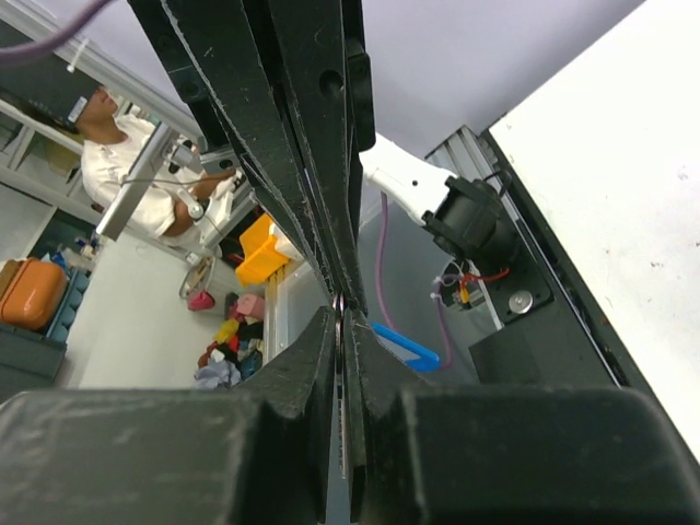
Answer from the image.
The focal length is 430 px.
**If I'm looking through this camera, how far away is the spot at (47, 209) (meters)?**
Depth: 2.670 m.

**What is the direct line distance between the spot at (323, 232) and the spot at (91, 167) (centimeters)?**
Roughly 150.3 cm in a straight line.

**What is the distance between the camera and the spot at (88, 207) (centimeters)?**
It's roughly 265.3 cm from the lens.

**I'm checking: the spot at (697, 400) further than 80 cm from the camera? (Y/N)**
N

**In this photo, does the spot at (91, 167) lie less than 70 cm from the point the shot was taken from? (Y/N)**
N

